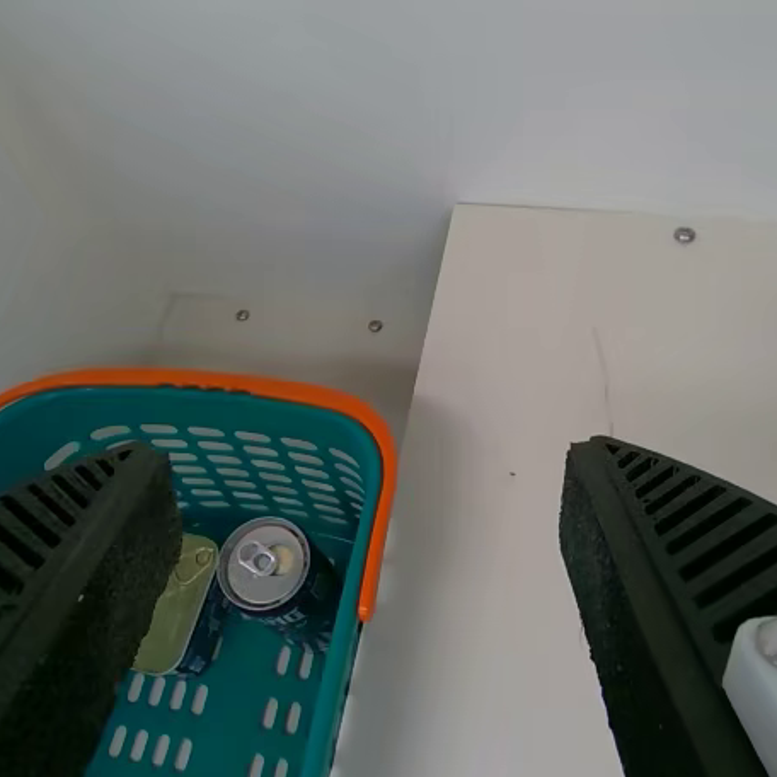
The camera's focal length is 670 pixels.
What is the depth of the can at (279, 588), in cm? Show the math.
Physical size: about 5.4 cm
Endpoints: (261, 623), (306, 539)
Size in pixels = sqrt((306 - 261)^2 + (623 - 539)^2) = 95 px
Depth = focal length * physical size / size in pixels = 670 * 5.4 / 95 = 38.1 cm
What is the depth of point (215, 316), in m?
0.68
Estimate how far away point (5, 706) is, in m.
0.07
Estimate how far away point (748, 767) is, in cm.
5.9
